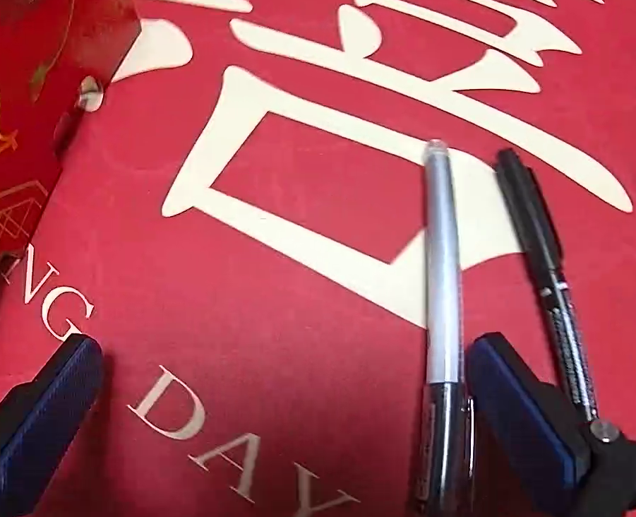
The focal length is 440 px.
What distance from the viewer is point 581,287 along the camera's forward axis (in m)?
0.128

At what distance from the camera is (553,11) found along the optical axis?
0.188 meters

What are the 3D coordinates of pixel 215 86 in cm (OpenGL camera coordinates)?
(-4.0, 6.7, -15.8)

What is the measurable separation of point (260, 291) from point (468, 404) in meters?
0.069

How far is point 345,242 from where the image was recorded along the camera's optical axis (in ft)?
0.436

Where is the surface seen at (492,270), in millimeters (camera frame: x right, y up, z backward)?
(55, -5, -130)

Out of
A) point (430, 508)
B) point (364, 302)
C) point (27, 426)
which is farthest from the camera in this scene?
point (364, 302)

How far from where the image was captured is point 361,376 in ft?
0.385

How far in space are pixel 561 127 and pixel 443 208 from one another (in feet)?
0.250

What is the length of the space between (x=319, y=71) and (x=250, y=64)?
0.029m

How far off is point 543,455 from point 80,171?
168 mm

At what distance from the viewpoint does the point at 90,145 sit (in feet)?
0.482

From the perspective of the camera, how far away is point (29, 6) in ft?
0.317

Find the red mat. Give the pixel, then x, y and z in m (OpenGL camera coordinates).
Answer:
(295, 269), at (-0.007, -0.003, -0.129)

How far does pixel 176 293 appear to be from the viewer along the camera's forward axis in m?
0.125

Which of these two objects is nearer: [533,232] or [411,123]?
[533,232]

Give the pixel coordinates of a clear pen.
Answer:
(441, 296)

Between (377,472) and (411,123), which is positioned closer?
(377,472)

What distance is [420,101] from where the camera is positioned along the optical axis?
0.512 ft
